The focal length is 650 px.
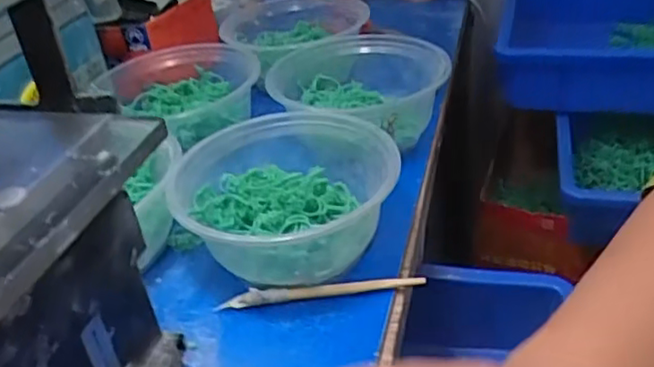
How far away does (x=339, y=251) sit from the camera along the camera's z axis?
0.370 metres

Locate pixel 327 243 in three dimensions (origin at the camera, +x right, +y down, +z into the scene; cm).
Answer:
(0.0, 3.3, 35.9)

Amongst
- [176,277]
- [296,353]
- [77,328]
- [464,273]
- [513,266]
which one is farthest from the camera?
[513,266]

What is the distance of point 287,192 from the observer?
15.04 inches

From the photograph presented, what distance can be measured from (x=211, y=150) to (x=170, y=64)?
17.5 cm

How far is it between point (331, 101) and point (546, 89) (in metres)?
0.309

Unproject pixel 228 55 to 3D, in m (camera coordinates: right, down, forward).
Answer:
(-0.084, -0.110, 0.560)

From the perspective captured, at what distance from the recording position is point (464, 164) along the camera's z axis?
103.3cm

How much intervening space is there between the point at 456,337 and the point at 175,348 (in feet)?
0.809

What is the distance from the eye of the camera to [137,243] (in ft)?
1.023

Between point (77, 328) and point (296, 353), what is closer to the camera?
point (77, 328)

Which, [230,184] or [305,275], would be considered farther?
[230,184]

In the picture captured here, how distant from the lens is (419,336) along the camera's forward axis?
0.507 m

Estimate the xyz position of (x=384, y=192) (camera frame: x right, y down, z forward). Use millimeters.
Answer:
(31, 5, 355)

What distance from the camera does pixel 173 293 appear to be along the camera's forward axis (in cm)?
39.8

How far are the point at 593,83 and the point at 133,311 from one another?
562mm

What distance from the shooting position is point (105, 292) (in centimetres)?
29.1

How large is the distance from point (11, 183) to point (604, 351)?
0.231 m

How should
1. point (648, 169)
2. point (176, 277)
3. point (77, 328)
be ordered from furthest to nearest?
1. point (648, 169)
2. point (176, 277)
3. point (77, 328)

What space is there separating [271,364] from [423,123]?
22.1cm

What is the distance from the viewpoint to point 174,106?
0.514 meters

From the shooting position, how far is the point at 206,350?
355 millimetres
